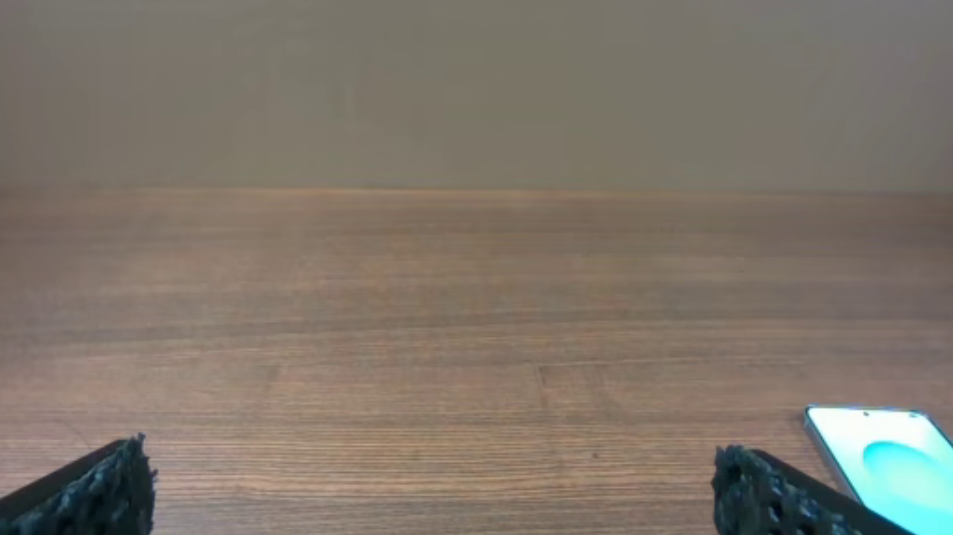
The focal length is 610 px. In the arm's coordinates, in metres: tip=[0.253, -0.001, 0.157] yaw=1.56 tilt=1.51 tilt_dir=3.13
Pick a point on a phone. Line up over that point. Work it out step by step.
Phone: pixel (903, 472)
Spot straight below the gripper: below the picture
Gap right in the picture ≈ 0.240 m
Gap up in the picture ≈ 0.150 m
Picture right, in the arm's axes = (cos(yaw), sin(yaw)) = (cos(1.56), sin(1.56)) = (0.011, 1.000)
Picture up, in the arm's axes = (-sin(yaw), cos(yaw)) = (-1.000, 0.011)
Move = gap right * picture right + gap up * picture up = 0.240 * (0.011, 1.000) + 0.150 * (-1.000, 0.011) = (-0.147, 0.242) m
Target = tip + move = (0.253, -0.001) + (-0.147, 0.242) = (0.106, 0.241) m
Distance to move = sqrt((-0.147)^2 + 0.242^2) = 0.283 m
Lined up already (within 0.02 m)? 0.283 >= 0.02, so no
